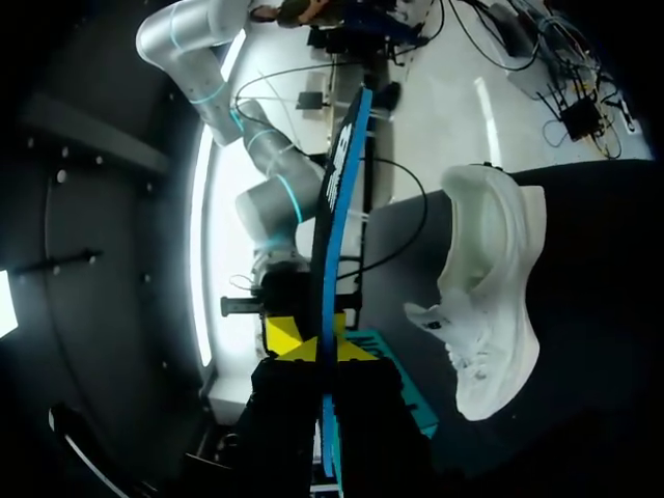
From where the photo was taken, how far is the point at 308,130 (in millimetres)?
2805

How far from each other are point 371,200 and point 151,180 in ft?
10.490

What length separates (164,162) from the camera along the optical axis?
210.0 centimetres

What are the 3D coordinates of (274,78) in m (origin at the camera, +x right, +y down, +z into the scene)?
(-0.892, -2.857, 2.618)

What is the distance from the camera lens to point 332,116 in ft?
7.793

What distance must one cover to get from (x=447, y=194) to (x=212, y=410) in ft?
14.219

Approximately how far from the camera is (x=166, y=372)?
2.461m

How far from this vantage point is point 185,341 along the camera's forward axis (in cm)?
267.9

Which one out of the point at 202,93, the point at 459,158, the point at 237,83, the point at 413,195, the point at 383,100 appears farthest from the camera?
the point at 237,83

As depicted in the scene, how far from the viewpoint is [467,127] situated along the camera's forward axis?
108.2 centimetres

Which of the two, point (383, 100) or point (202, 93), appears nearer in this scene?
point (202, 93)

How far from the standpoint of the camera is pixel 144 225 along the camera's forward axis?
218.5 cm

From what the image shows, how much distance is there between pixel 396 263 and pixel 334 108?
104.69 inches

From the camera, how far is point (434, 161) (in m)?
1.554

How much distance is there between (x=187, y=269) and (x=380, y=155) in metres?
3.063

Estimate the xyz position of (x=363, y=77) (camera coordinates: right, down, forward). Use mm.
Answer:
(565, -2943, 2727)

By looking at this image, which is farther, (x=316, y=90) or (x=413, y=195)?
(x=316, y=90)

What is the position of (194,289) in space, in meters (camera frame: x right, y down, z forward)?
(-1.830, 0.478, 2.546)

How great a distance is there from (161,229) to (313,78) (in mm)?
3296

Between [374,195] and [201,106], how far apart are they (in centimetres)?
284.4

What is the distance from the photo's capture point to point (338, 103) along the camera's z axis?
2403 millimetres

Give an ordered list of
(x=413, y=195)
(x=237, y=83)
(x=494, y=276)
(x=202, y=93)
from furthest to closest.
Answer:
(x=237, y=83)
(x=413, y=195)
(x=202, y=93)
(x=494, y=276)

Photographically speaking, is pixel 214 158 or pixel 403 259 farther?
pixel 214 158
